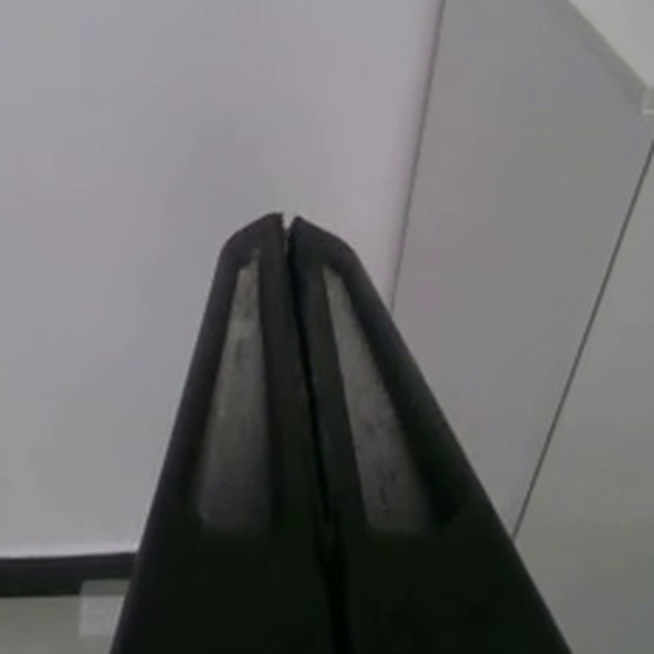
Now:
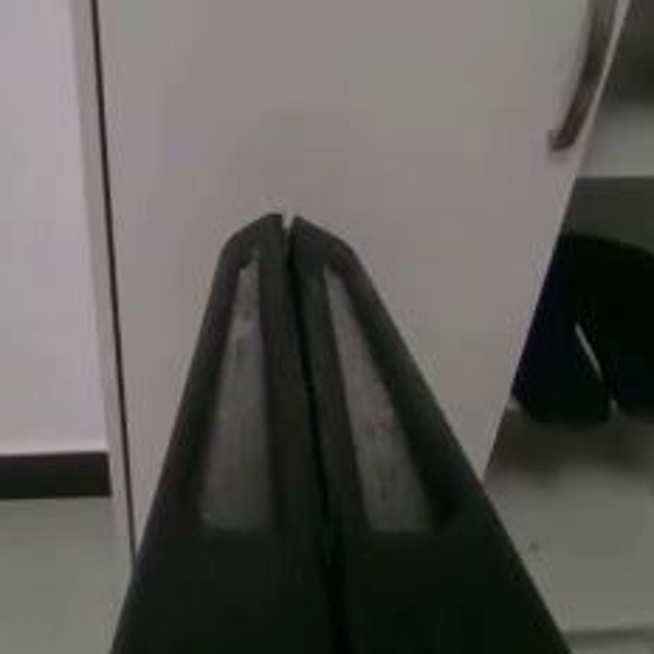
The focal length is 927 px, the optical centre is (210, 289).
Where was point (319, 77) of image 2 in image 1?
out of view
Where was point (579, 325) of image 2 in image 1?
out of view
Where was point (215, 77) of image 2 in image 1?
out of view
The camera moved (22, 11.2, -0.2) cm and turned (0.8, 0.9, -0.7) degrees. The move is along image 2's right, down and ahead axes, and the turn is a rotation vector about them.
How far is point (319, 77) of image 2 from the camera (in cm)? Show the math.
In image 1: out of view, so can't triangulate
Estimated depth ≈ 43.1 cm
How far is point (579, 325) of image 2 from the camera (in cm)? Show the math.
In image 1: out of view, so can't triangulate
Estimated depth ≈ 76.8 cm
